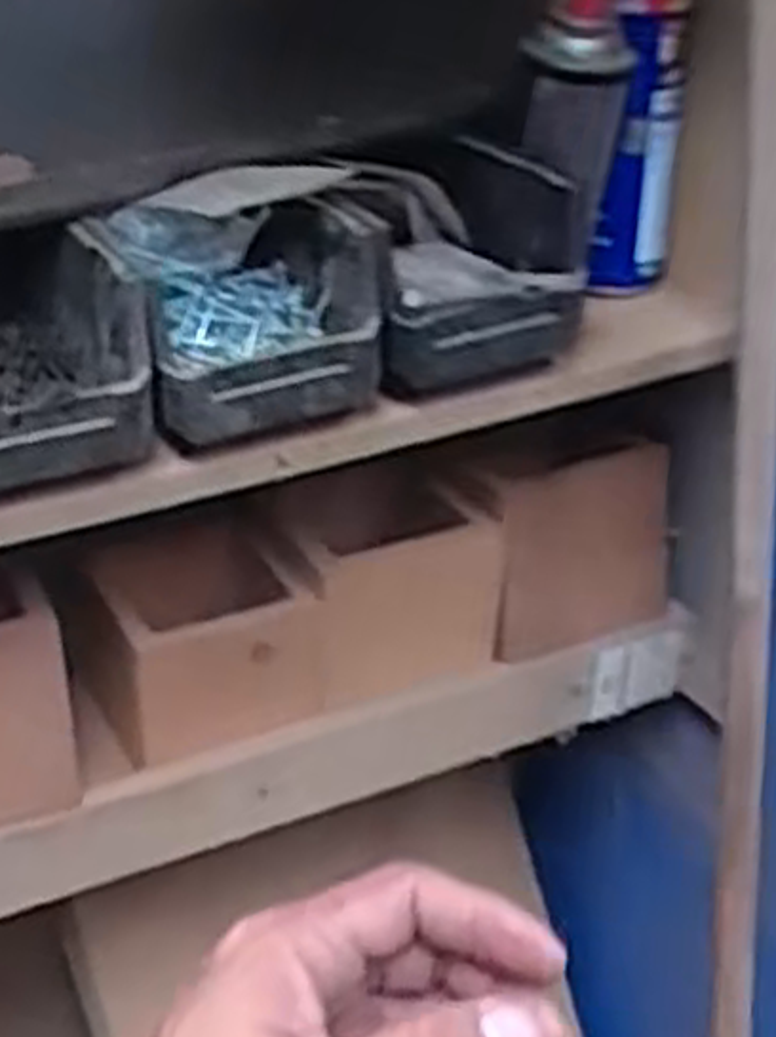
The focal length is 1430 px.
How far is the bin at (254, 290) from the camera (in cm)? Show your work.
Edge pixels: (149, 338), (383, 255)
Actual size ≈ 13.5 cm
Apparent size = √((383 − 149)² + (338 − 255)²) = 248 px
Distance from the camera = focal length × actual size / apparent size = 1430 × 13.5 / 248 = 77.8 cm
